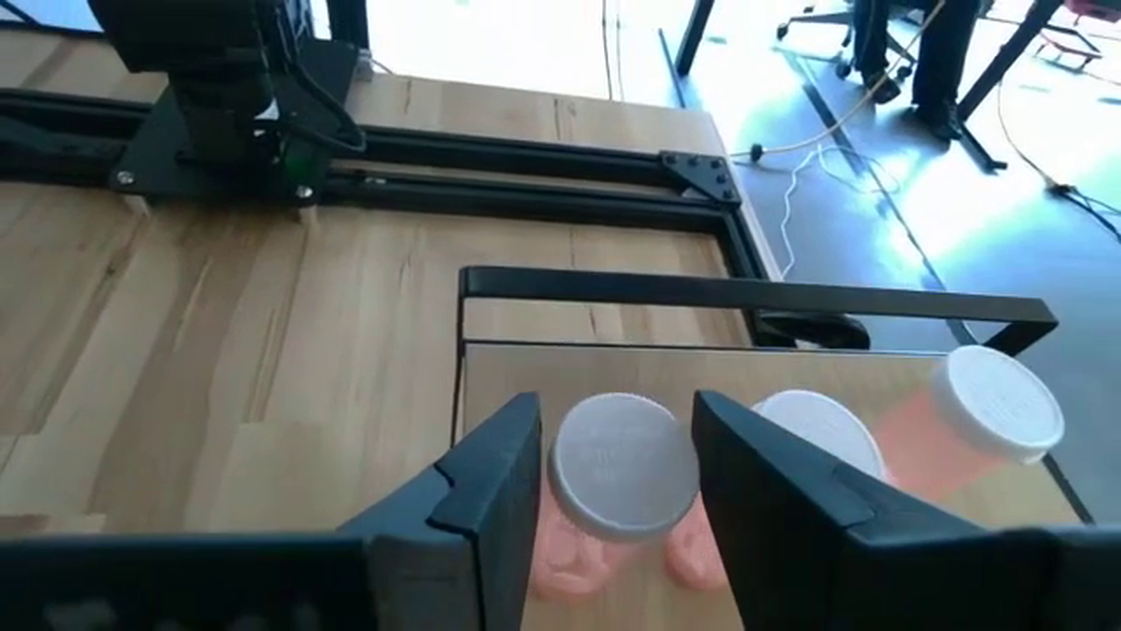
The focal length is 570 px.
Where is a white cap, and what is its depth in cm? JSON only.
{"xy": [624, 474], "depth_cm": 9.5}
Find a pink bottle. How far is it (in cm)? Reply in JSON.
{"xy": [978, 421], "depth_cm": 12.2}
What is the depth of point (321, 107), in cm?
42.1
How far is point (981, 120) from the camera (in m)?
2.615
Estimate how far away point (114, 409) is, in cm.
28.7
